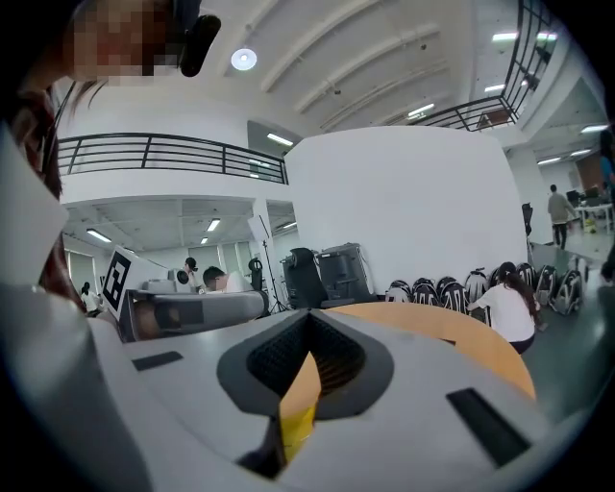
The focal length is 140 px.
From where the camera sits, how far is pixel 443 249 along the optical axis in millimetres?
1582

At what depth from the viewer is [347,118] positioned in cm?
487.2

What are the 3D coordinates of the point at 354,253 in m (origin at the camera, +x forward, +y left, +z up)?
(1.994, -0.609, -0.149)

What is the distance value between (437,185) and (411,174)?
406mm

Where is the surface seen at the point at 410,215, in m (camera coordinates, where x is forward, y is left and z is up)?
(1.844, -1.445, 0.389)

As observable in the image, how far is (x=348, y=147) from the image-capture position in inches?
92.37

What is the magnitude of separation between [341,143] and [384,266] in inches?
93.02

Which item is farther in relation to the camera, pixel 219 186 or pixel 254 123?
pixel 254 123

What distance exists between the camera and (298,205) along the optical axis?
340.8cm

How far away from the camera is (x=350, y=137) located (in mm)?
2287

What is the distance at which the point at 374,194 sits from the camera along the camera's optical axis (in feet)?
7.114

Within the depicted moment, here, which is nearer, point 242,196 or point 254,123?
point 242,196

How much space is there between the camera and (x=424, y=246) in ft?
5.754

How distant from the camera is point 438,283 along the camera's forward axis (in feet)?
5.190

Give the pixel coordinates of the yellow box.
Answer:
[296,427]

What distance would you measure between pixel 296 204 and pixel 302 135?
330.6cm

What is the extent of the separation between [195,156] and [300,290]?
329.4cm

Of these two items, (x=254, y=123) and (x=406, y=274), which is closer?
(x=406, y=274)
